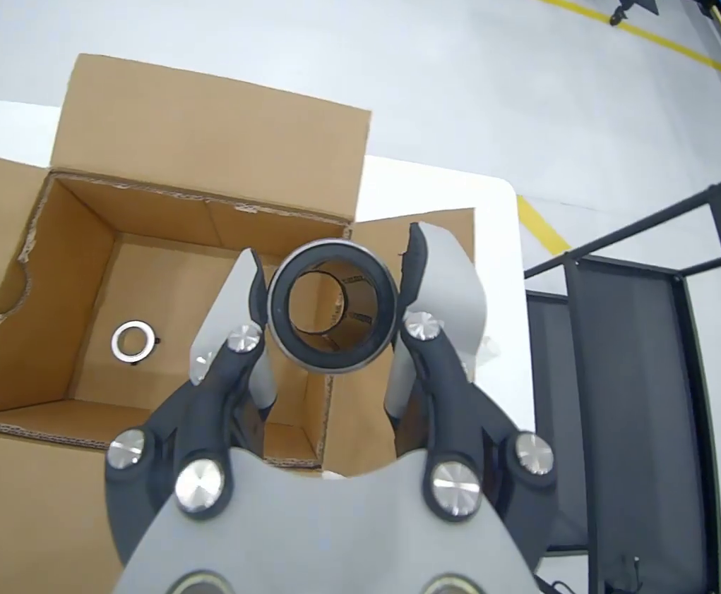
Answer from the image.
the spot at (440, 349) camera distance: 0.085 m
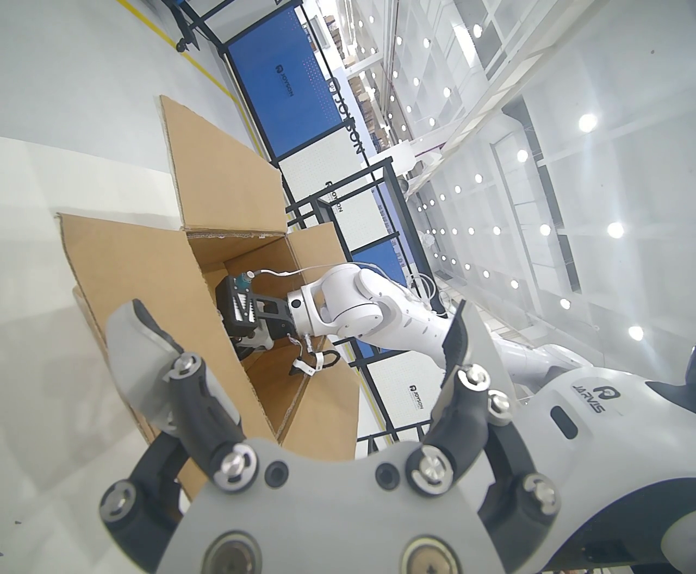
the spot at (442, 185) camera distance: 6.396 m
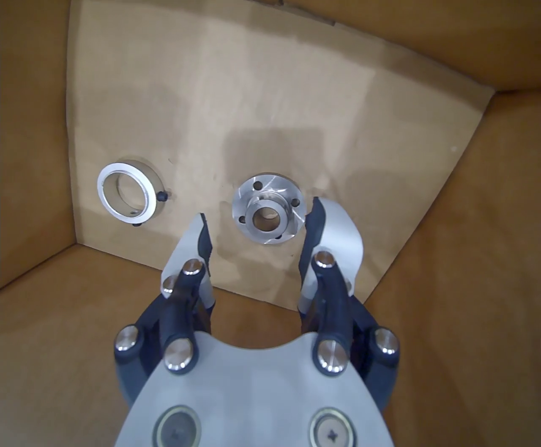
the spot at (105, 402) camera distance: 0.099 m
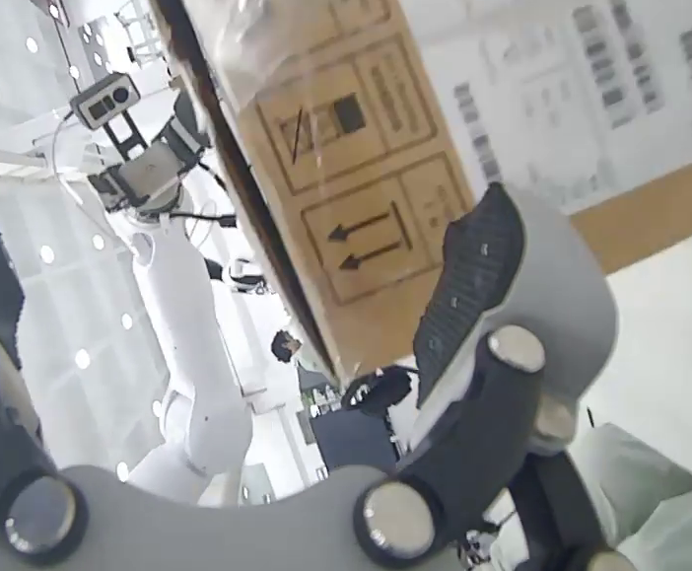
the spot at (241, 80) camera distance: 0.122 m
